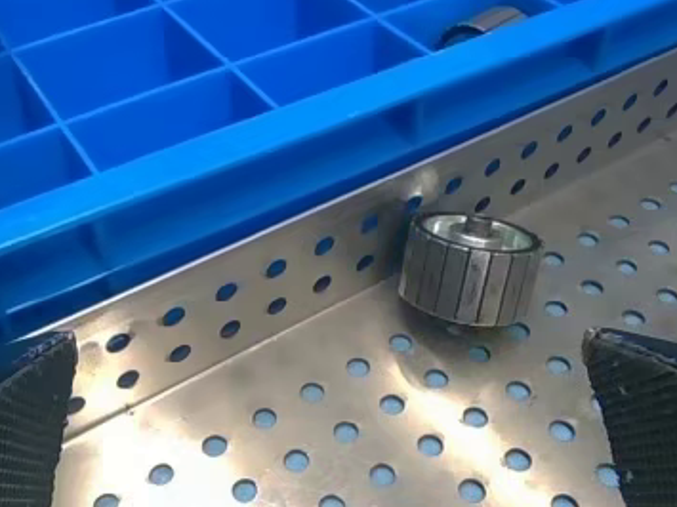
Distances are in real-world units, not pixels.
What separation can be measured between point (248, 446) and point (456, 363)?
0.214 feet

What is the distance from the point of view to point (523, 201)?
0.876 feet

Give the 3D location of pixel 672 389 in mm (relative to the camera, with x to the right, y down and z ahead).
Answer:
(37, 15, 88)

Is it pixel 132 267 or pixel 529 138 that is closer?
pixel 132 267

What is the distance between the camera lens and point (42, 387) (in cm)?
8.5

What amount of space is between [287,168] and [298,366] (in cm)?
5.7

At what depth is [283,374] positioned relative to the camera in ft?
0.700

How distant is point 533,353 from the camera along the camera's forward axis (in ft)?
0.741

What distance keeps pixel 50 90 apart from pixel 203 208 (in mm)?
104

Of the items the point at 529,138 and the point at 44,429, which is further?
the point at 529,138

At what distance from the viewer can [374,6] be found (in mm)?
341

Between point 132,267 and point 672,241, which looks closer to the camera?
point 132,267

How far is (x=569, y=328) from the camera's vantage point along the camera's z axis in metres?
0.233

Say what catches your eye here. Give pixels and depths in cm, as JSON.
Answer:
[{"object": "roller", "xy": [470, 267], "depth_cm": 20.6}]

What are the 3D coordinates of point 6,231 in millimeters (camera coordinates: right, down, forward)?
(-73, -5, 159)

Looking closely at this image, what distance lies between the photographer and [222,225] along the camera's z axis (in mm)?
198

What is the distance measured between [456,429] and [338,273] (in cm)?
5.5

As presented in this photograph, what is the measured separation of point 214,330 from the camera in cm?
20.3
